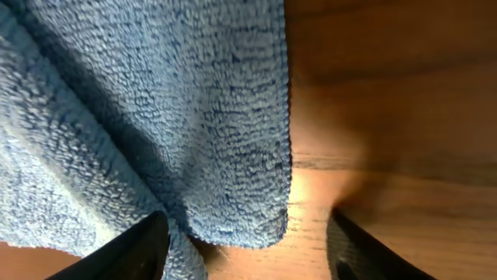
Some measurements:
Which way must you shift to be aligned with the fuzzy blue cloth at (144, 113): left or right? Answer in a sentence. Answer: That's left.
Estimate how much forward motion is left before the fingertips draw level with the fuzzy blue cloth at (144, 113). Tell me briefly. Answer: Looks like 0.4 inches.
